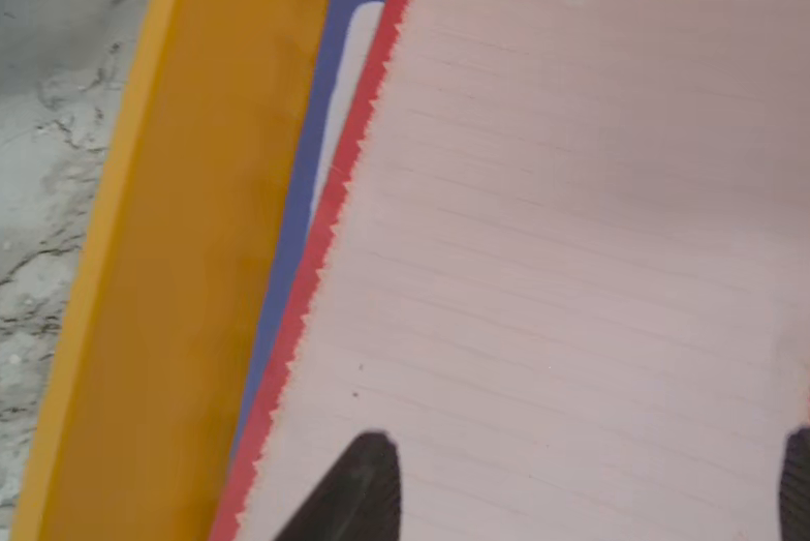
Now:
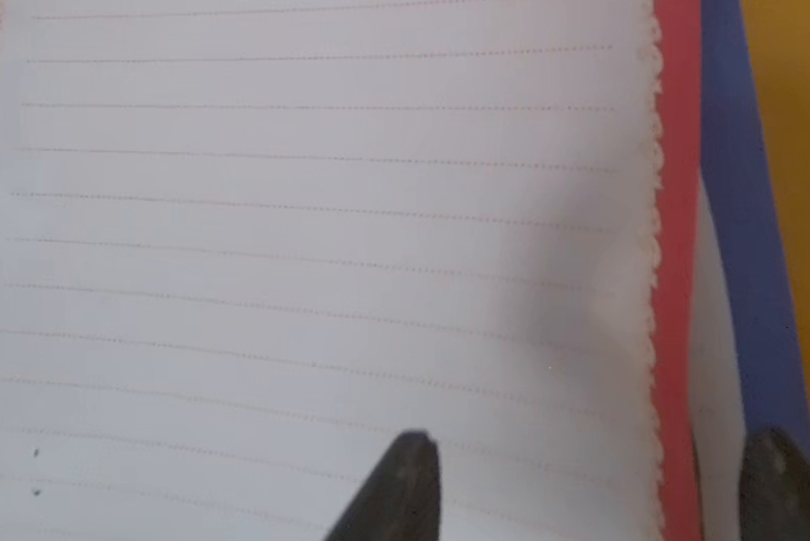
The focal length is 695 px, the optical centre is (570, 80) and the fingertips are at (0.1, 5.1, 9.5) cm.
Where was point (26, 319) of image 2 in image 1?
[369, 275]
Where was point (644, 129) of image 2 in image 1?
out of view
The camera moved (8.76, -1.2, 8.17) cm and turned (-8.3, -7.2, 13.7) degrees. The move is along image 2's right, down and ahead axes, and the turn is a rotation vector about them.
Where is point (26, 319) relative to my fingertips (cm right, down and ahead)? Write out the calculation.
Match in image 1: (369, 275)
Lens distortion: small
Without the rotation = (369, 275) rotated by (8.3, 7.2, -13.7) degrees = (502, 197)
Parallax in x = 502 − 26 = 476 px
Pixels from centre = 502 − 570 = -68 px
Depth = (focal length × move right − pixels from centre × move ahead) ÷ parallax = (695 × 8.76 − (-68) × 8.17) ÷ 476 = (6088.2 − (-555.56)) ÷ 476 = 6643.76 ÷ 476 = 14.0 cm
Right of the camera ≈ -11.0 cm
Down from the camera ≈ 4.5 cm
Offset = (right, down, depth) − fingertips = (-11.0, 4.5, 14.0) − (0.1, 5.1, 9.5) = (-11.1, -0.6, 4.5) cm
If I closed now, would that point be between the fingertips? no
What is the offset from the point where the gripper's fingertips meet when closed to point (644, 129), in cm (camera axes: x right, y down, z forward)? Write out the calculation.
Match in image 1: out of view, so can't triangulate
Depth by eye ≈ 11.4 cm
Right of the camera = (x − centre x) × depth ÷ focal length = (644 − 570) × 11.4 ÷ 695 = 1.2 cm
Down from the camera = (y − centre y) × depth ÷ focal length = (129 − 80) × 11.4 ÷ 695 = 0.8 cm
Offset = (right, down, depth) − fingertips = (1.2, 0.8, 11.4) − (0.1, 5.1, 9.5) = (1.1, -4.3, 1.9) cm
If I closed now, would that point be between the fingertips? no
